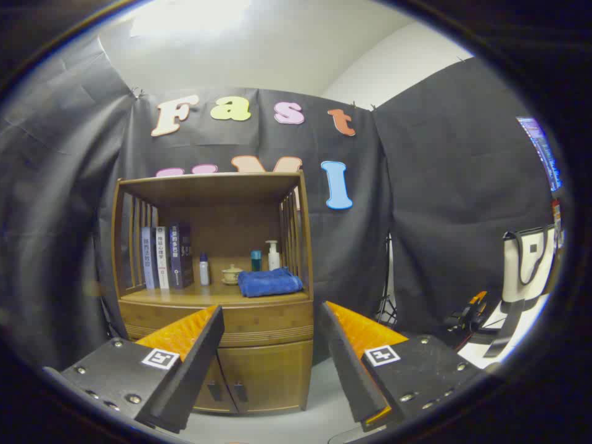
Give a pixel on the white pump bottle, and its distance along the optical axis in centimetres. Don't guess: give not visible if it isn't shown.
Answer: 273,254, 78 cm
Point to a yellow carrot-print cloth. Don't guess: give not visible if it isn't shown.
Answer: not visible
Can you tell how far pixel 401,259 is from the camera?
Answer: approx. 114 cm
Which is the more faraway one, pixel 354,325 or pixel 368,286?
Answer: pixel 368,286
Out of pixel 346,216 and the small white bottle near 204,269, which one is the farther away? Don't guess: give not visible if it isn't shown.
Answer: pixel 346,216
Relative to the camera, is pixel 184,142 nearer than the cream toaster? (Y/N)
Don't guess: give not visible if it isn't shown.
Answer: not visible
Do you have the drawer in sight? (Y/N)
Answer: Y
